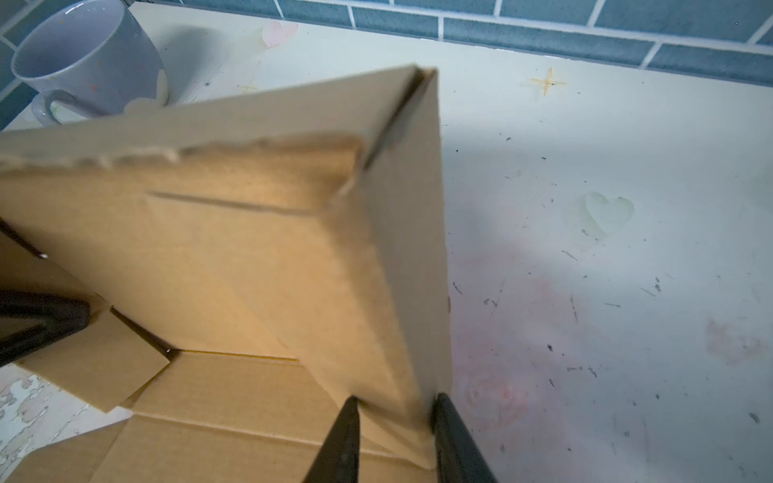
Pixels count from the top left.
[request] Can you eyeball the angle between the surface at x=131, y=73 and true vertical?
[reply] About 12 degrees.
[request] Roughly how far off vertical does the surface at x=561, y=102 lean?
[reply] About 90 degrees.
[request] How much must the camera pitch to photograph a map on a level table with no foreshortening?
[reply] About 27 degrees.
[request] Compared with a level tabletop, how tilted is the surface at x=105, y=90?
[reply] About 78 degrees.
